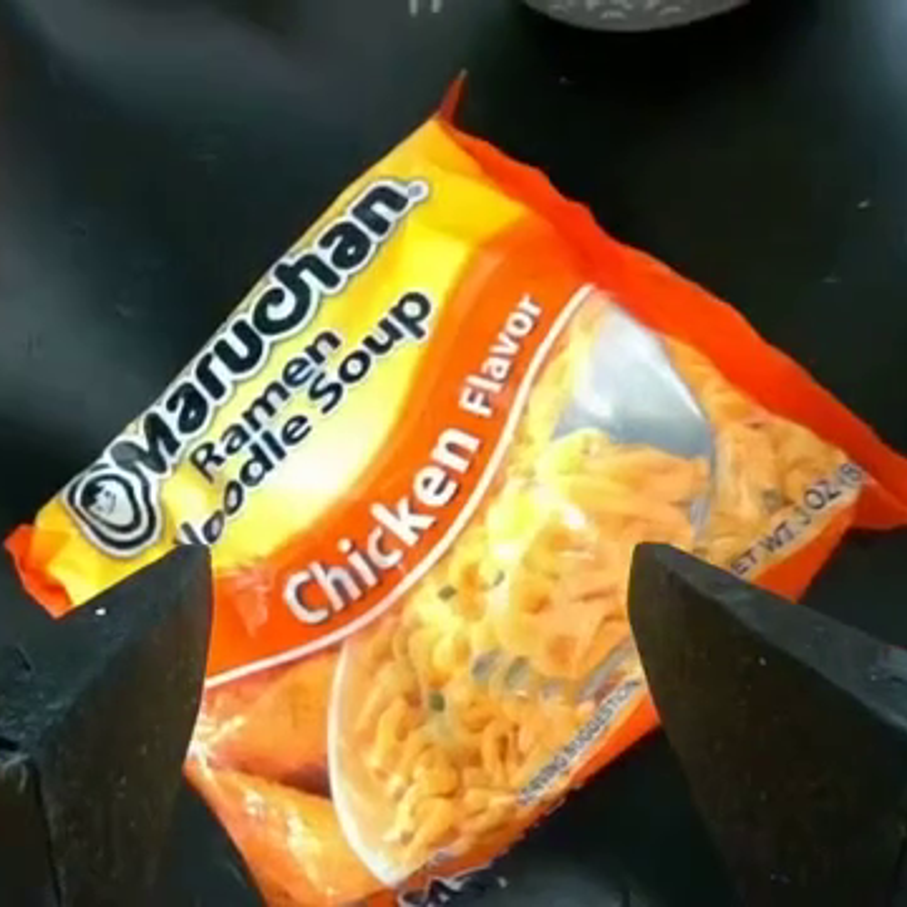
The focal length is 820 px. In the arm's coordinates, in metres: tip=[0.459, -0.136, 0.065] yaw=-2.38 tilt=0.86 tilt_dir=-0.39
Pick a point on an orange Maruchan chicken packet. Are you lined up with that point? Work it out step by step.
Orange Maruchan chicken packet: at (495, 479)
Going straight down, the gripper lands at: (504, 627)
Offset right in the picture ≈ 0.001 m
Offset up in the picture ≈ 0.024 m
Picture right, in the arm's axes = (cos(yaw), sin(yaw)) = (cos(-2.38), sin(-2.38)) = (-0.724, -0.690)
Picture up, in the arm's axes = (-sin(yaw), cos(yaw)) = (0.690, -0.724)
Move = offset right × picture right + offset up × picture up = 0.001 × (-0.724, -0.690) + 0.024 × (0.690, -0.724) = (0.016, -0.018) m
New position = tip + move = (0.459, -0.136) + (0.016, -0.018) = (0.475, -0.154) m
Distance to move = √(0.016² + (-0.018)²) = 0.024 m
Lined up (within 0.02 m)? 0.024 ≥ 0.02, so no
